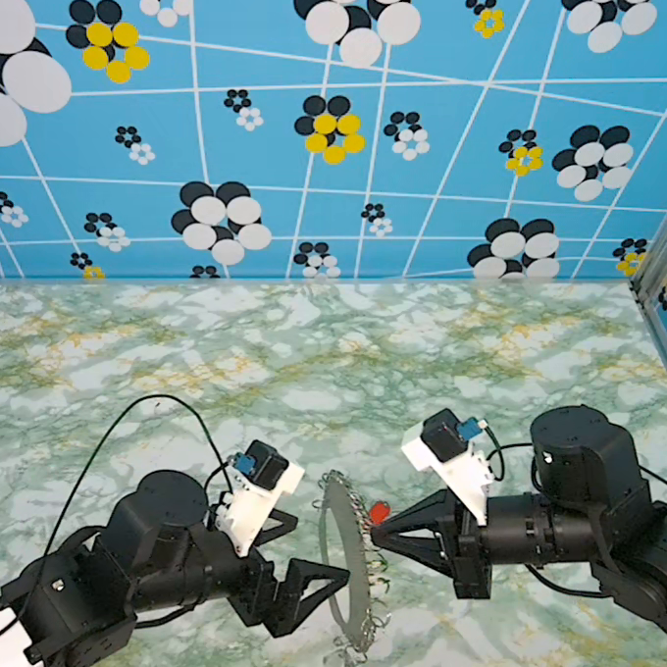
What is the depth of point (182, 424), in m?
1.051
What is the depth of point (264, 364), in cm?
112.1
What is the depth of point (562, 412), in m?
0.568
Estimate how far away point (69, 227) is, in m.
1.183
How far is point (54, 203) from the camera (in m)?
1.144
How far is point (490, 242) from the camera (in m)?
1.205
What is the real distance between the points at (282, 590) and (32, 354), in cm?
67.5
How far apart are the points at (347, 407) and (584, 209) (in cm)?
49.7
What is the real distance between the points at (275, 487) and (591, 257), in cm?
85.6
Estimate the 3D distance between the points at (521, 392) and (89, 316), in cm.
68.8
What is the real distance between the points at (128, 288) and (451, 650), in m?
0.736
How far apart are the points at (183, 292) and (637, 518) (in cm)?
82.2
